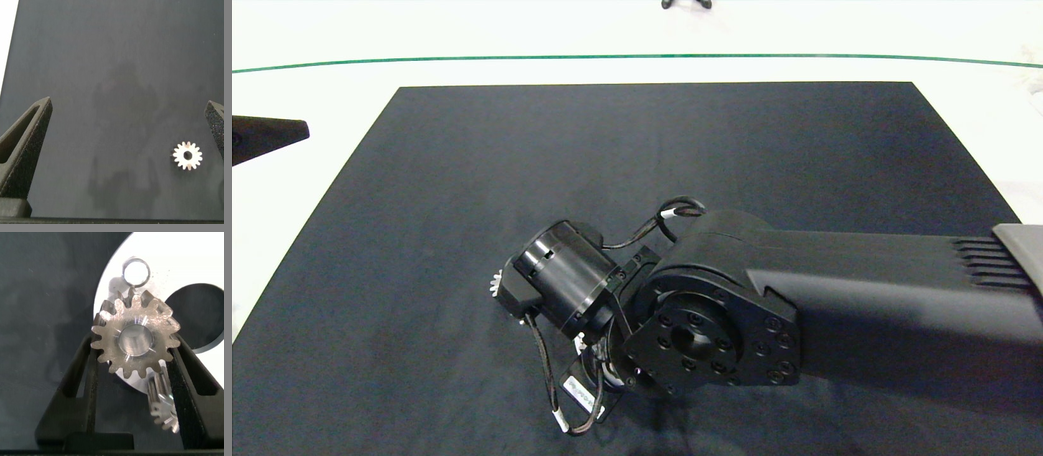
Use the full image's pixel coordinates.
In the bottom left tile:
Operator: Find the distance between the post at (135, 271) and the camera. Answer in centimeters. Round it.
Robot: Around 12 centimeters
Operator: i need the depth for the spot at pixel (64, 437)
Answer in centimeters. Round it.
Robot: Around 6 centimeters
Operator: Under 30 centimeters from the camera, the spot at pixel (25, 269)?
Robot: Yes
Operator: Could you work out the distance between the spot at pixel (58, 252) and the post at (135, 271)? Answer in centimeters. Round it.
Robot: Around 5 centimeters
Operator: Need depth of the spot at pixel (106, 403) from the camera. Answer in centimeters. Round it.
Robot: Around 18 centimeters
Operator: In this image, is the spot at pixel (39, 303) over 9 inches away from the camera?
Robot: No
